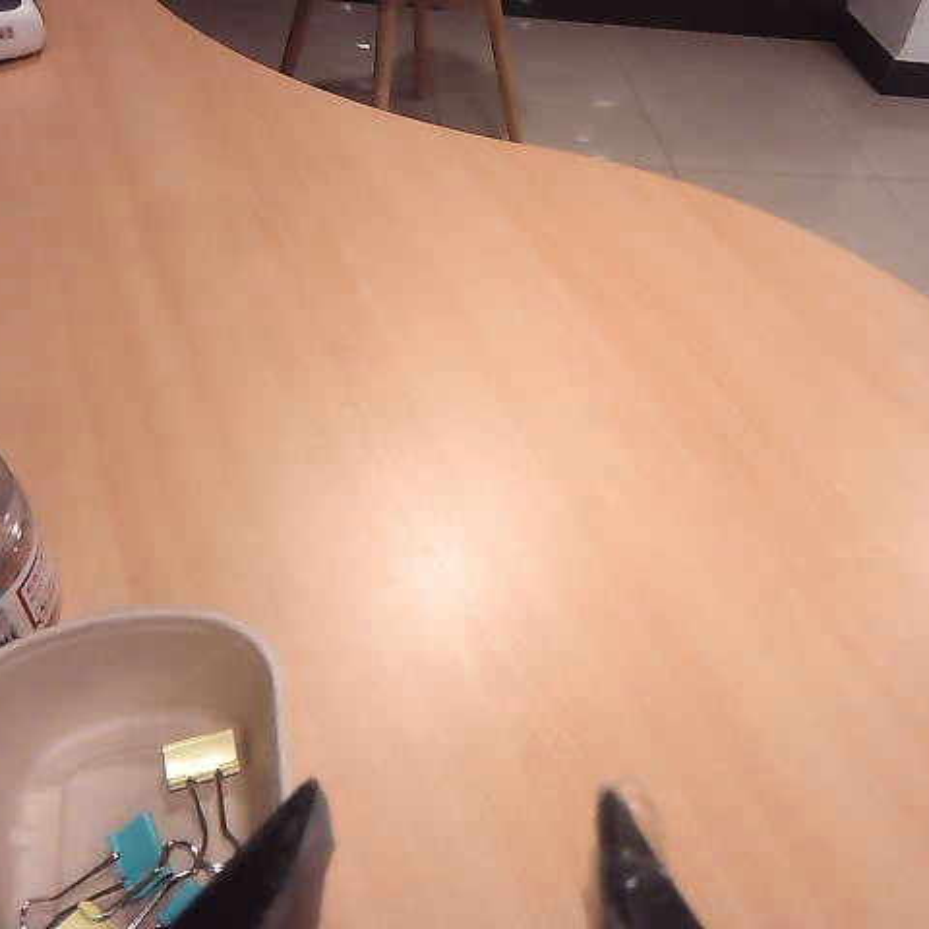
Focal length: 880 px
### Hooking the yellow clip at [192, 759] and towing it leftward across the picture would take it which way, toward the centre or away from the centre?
Away from the centre

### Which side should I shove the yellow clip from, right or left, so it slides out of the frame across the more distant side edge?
Left

